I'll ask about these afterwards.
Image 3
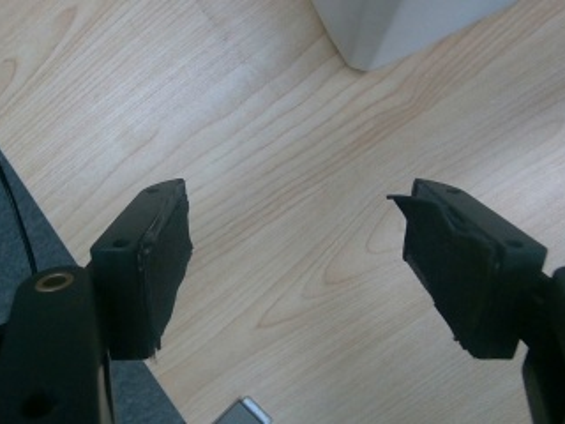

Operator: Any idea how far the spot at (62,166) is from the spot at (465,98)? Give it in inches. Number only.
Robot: 9.5
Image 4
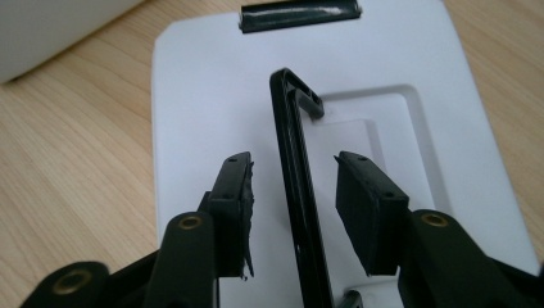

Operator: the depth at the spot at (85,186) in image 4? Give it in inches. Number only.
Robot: 6.5
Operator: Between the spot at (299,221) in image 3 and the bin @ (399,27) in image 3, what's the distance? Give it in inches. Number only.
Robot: 4.3
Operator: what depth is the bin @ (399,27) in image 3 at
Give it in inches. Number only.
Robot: 6.4
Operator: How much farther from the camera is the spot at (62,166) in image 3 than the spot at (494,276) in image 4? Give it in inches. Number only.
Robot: 7.1
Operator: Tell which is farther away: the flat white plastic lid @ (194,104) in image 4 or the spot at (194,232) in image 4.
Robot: flat white plastic lid @ (194,104) in image 4
